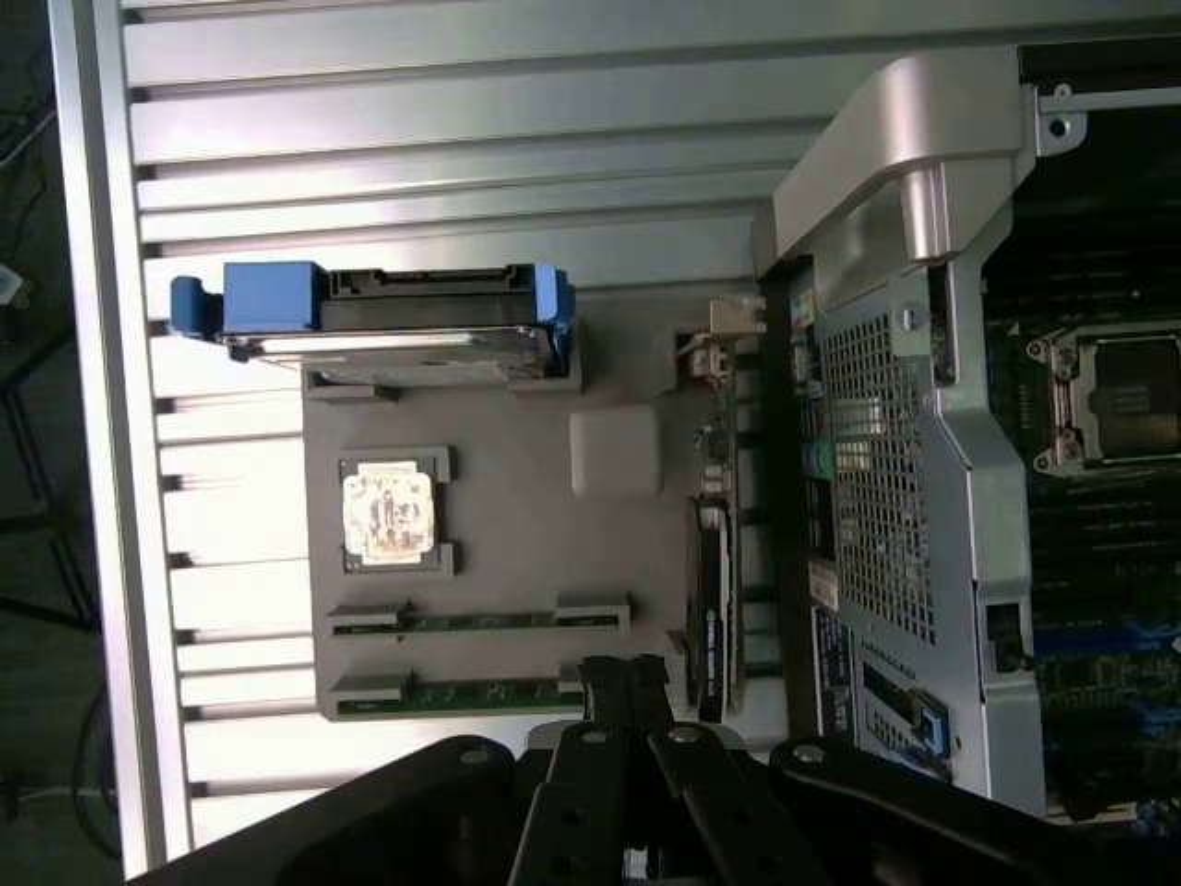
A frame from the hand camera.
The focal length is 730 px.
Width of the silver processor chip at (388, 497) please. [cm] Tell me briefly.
Width-wise, the silver processor chip at (388, 497) comes in at 4.4 cm.
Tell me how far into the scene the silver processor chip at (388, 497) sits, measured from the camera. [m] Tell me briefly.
The estimated depth of the silver processor chip at (388, 497) from the camera is 0.350 m.
